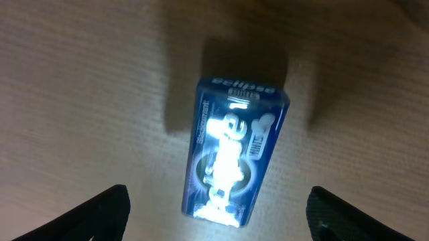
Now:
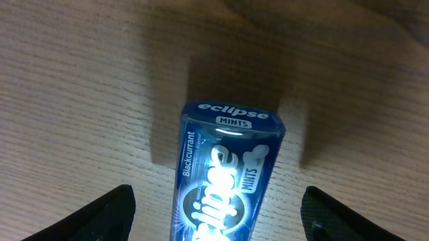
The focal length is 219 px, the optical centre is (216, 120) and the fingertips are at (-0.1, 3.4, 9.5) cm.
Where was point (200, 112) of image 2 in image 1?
[214, 85]
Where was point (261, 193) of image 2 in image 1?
[267, 160]
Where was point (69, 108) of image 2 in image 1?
[92, 84]
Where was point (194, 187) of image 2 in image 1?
[207, 153]
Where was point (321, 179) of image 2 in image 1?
[325, 146]
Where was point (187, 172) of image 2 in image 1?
[200, 139]
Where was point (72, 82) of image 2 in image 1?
[95, 58]
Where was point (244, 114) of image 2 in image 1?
[253, 88]
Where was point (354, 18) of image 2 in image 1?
[357, 1]
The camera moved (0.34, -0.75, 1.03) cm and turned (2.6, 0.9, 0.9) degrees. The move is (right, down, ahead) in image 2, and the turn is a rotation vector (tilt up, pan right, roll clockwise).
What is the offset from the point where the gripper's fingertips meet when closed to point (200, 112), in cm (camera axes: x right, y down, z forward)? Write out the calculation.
Match in image 1: (214, 85)
Lens distortion: small
Corrected for the turn = (214, 85) rotated by (-2.6, -0.9, -0.9) degrees = (210, 95)
Parallax in y = 95 - 112 = -17 px
Pixels from centre = 95 - 120 = -25 px
Depth = (focal length * move down - pixels from centre * move ahead) / parallax = (219 * (-0.75) - (-25) * 1.03) / (-17) = (-164.25 - (-25.75)) / (-17) = -138.5 / (-17) = 8.1 cm
Right of the camera = (x - centre x) * depth / focal length = (200 - 216) * 8.1 / 219 = -0.6 cm
Down from the camera = (y - centre y) * depth / focal length = (112 - 120) * 8.1 / 219 = -0.3 cm
From the fingertips = (right, down, depth) - fingertips = (-0.6, -0.3, 8.1) - (-0.1, 3.4, 9.5) = (-0.5, -3.7, -1.4) cm
Between the fingers? no
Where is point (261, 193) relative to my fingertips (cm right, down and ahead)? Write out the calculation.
Match in image 1: (267, 160)
Lens distortion: small
Corrected for the turn = (267, 160) rotated by (-2.6, -0.9, -0.9) degrees = (265, 169)
Parallax in y = 169 - 193 = -24 px
Pixels from centre = 169 - 120 = 49 px
Depth = (focal length * move down - pixels from centre * move ahead) / parallax = (219 * (-0.75) - 49 * 1.03) / (-24) = (-164.25 - 50.47) / (-24) = -214.72 / (-24) = 8.9 cm
Right of the camera = (x - centre x) * depth / focal length = (261 - 216) * 8.9 / 219 = 1.8 cm
Down from the camera = (y - centre y) * depth / focal length = (193 - 120) * 8.9 / 219 = 3.0 cm
From the fingertips = (right, down, depth) - fingertips = (1.8, 3.0, 8.9) - (-0.1, 3.4, 9.5) = (1.9, -0.4, -0.6) cm
Between the fingers? yes
